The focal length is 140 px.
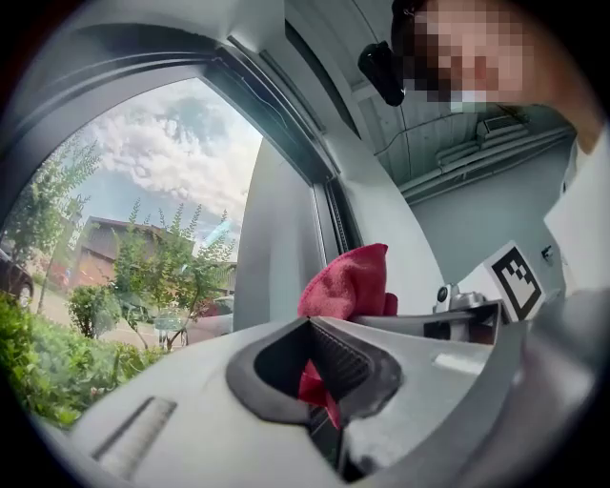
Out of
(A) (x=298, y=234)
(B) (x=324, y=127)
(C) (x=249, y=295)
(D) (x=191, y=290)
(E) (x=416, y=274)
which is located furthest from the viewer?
(D) (x=191, y=290)

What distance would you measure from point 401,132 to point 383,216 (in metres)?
1.569

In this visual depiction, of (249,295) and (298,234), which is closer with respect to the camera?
(298,234)

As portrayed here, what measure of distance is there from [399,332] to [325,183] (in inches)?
26.44

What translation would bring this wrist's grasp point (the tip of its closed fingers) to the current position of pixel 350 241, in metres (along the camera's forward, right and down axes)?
(0.403, 0.154, -0.064)

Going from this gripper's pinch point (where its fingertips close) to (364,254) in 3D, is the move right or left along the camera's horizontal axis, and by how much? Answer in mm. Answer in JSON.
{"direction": "right", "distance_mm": 48}

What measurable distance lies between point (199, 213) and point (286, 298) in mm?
2121

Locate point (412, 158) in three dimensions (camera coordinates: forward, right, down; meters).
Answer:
(1.495, 1.420, -1.151)

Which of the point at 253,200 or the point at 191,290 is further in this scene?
the point at 191,290

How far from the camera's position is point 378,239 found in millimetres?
495

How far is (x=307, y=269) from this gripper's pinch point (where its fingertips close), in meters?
0.476

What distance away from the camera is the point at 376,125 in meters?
1.169

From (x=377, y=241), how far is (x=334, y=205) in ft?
0.754

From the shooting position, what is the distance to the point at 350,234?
52.9 cm

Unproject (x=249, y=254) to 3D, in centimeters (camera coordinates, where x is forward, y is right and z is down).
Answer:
(96.0, -39.5, 6.6)

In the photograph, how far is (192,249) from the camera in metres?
1.773

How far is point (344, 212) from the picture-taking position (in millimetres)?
585

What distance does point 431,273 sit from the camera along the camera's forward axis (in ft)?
1.170

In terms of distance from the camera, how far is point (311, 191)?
707mm

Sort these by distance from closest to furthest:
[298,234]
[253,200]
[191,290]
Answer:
[298,234] → [253,200] → [191,290]

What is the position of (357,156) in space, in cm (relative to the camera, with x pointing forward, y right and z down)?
(69.7, 28.7, -48.6)

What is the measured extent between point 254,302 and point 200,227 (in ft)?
6.022

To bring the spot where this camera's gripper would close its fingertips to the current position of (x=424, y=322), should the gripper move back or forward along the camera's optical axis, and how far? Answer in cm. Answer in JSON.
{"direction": "back", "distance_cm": 3.6}

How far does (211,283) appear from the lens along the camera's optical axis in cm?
185.6

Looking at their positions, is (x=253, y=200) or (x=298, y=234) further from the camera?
(x=253, y=200)

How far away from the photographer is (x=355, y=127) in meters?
1.084

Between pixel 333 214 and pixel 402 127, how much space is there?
5.372 feet
